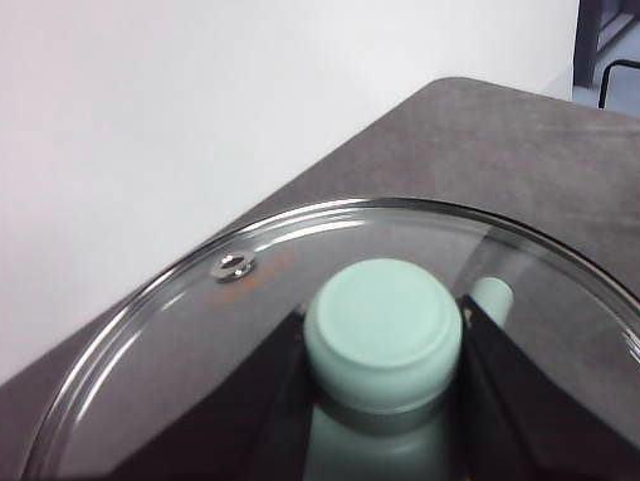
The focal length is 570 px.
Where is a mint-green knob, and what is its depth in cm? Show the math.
Position in the image: (384, 320)
Endpoints: (382, 258), (382, 413)
Size in pixels = 413 - 258 = 155 px
True size: about 3.0 cm
Depth = focal length * true size / size in pixels = 570 * 3.0 / 155 = 11.0 cm
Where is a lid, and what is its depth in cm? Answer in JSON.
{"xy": [169, 345], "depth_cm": 15.5}
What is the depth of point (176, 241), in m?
0.665
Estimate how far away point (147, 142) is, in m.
0.592
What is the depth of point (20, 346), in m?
0.554
